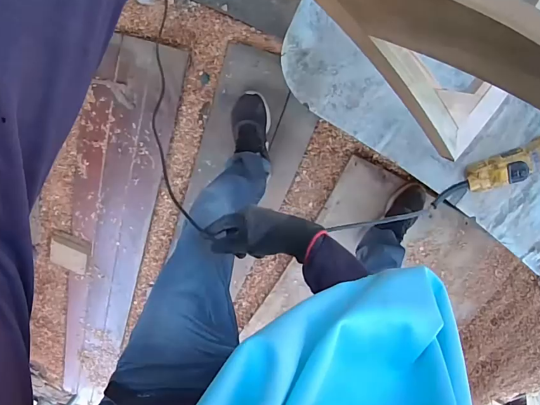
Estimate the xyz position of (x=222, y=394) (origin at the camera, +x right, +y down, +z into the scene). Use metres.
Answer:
(-0.018, 0.095, 0.176)

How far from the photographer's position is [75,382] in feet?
6.387

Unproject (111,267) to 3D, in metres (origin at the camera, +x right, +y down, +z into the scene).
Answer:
(-0.612, 0.262, 1.429)

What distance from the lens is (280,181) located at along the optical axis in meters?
1.194

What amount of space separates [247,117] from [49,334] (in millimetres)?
1536

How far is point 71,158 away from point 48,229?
34.5 cm

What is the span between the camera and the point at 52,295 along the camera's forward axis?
1.564m

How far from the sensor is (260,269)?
1.389 m

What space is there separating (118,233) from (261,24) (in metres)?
0.867

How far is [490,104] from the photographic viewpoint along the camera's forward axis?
1.650 ft

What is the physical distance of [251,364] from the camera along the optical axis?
0.193 metres

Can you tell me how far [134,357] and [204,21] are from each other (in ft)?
2.770

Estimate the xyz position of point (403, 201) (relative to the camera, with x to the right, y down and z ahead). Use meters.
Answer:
(0.413, 0.001, 1.147)

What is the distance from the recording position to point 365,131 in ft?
2.298

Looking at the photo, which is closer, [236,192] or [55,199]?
[236,192]

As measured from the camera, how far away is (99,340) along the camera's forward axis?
1683 mm

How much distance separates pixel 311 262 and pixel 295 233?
0.149ft

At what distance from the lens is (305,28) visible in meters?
0.624

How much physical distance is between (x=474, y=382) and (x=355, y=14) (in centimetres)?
180.1
